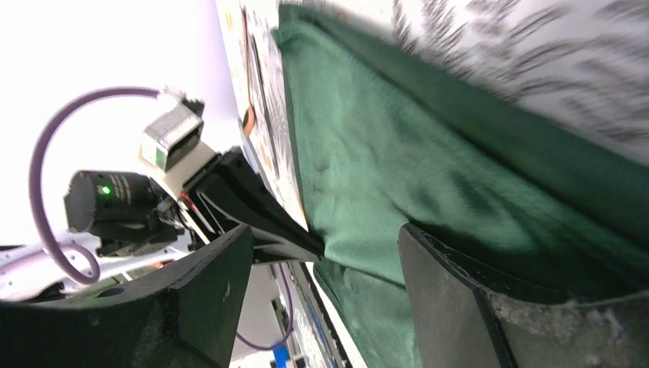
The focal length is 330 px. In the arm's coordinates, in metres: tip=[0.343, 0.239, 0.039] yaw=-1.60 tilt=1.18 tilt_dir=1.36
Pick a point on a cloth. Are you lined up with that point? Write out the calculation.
Cloth: pixel (392, 124)
Spot straight below the gripper: (391, 208)
Gap right in the image ~ -0.006 m
Gap up in the image ~ 0.042 m
Image right, in the arm's axes = (cos(yaw), sin(yaw)) = (cos(-1.60), sin(-1.60)) = (-0.029, -1.000)
Image up, in the arm's axes = (-sin(yaw), cos(yaw)) = (1.000, -0.029)
Move = gap right * image right + gap up * image up = -0.006 * (-0.029, -1.000) + 0.042 * (1.000, -0.029) = (0.042, 0.005) m
Target = tip + move = (0.343, 0.239) + (0.042, 0.005) = (0.385, 0.244) m
Length of the move = sqrt(0.042**2 + 0.005**2) = 0.042 m
Lined up (within 0.02 m)? 0.042 >= 0.02, so no
